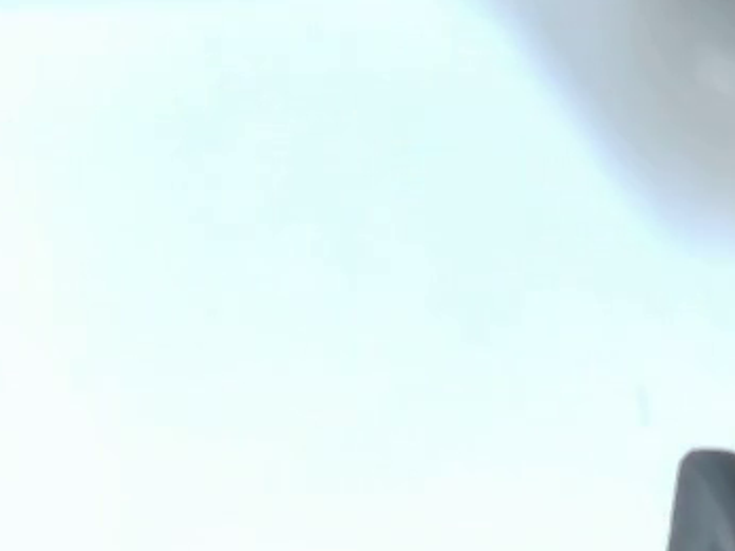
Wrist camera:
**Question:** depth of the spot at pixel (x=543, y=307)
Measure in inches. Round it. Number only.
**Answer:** 15

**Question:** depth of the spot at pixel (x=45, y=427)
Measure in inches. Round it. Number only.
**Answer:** 13

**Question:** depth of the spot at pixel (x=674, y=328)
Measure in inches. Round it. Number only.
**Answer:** 14

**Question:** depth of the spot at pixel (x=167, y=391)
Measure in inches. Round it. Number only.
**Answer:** 14

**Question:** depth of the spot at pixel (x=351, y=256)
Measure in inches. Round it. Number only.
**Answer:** 16

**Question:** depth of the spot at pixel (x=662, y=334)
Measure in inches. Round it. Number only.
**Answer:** 14

